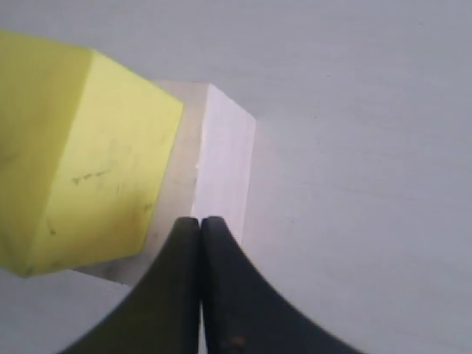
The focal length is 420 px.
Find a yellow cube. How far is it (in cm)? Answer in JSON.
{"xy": [47, 142], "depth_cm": 11.3}
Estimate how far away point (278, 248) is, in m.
0.221
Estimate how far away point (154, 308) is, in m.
0.074
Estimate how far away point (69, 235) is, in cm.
12.1
